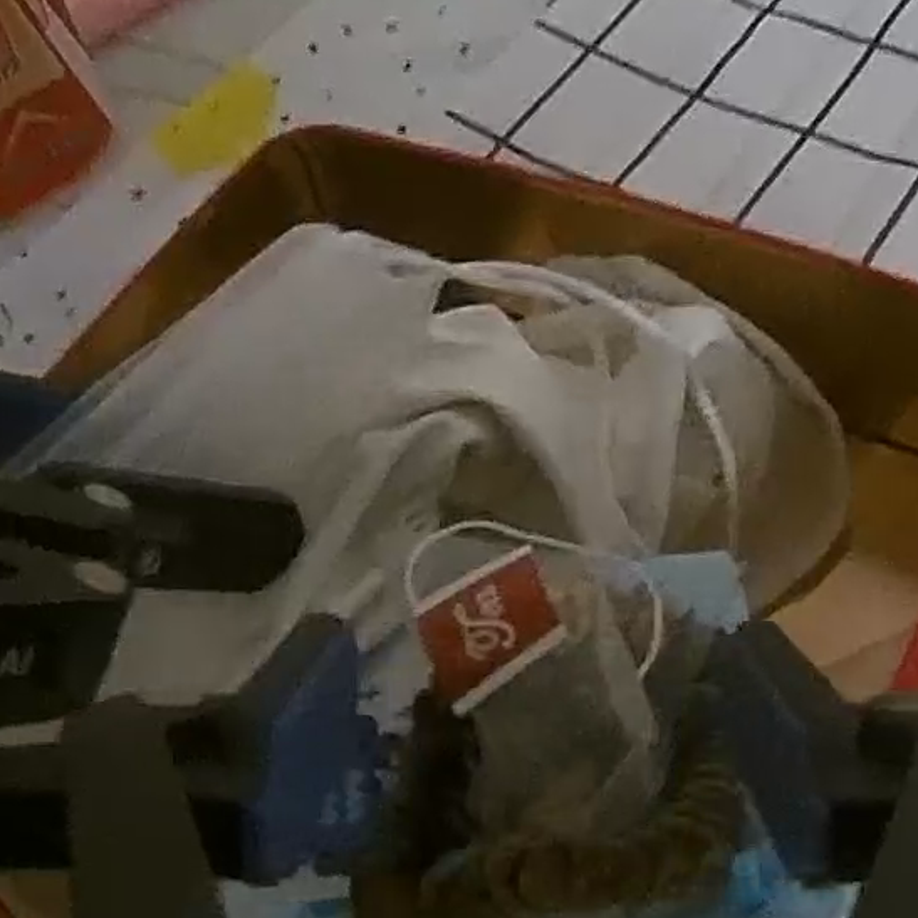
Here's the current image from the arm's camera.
width of the red tag at pixel <485, 623> in scene = 20 millimetres
camera range to the red tag at pixel <485, 623> = 173 millimetres
